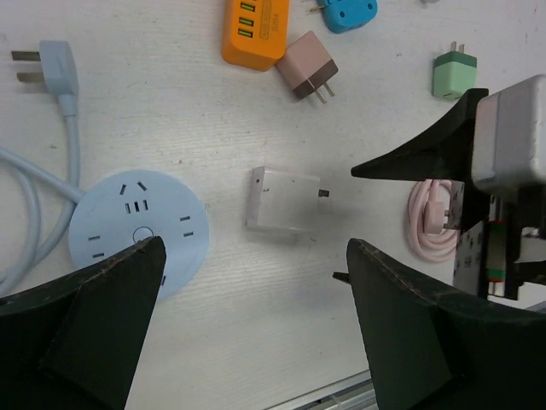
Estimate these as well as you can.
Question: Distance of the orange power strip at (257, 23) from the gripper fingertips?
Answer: approx. 21.2 cm

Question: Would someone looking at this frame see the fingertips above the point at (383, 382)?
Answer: yes

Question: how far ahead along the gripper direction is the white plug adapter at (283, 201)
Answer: approx. 11.1 cm

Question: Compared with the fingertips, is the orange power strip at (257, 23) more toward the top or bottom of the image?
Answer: top

